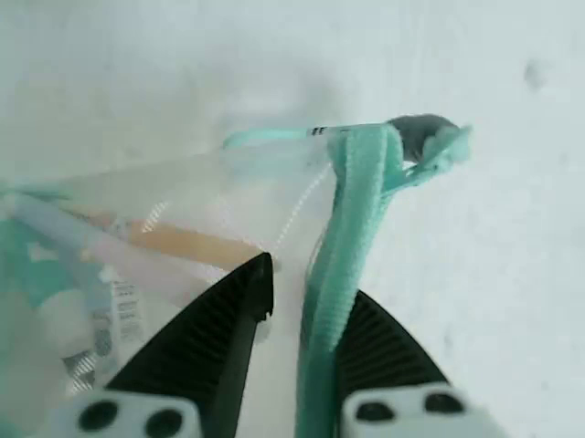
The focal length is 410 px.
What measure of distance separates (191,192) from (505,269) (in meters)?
0.156

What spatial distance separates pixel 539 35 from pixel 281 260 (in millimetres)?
160

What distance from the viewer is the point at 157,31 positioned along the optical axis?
0.191 m

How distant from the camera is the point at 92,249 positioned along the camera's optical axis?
0.514 ft

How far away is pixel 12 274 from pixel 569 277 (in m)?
0.251

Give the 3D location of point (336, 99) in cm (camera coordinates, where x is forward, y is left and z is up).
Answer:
(19.6, -1.7, 5.7)

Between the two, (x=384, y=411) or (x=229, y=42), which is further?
(x=229, y=42)

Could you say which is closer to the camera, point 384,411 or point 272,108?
point 384,411

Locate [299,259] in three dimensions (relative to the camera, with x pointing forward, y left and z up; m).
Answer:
(0.167, 0.001, -0.016)

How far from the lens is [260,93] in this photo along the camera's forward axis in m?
0.195

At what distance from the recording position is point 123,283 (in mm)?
160

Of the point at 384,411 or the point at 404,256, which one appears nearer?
the point at 384,411

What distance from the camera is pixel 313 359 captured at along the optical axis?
0.086m

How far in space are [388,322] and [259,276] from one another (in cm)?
3.5

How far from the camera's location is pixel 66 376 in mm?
166

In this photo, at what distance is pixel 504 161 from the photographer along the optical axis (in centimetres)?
20.0

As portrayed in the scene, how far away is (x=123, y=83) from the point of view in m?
0.193

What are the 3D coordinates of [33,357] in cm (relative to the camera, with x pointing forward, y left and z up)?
(16.6, 10.8, -5.6)

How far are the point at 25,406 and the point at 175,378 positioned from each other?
0.463ft

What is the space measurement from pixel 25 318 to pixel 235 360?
0.125 metres

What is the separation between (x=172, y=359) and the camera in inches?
2.99
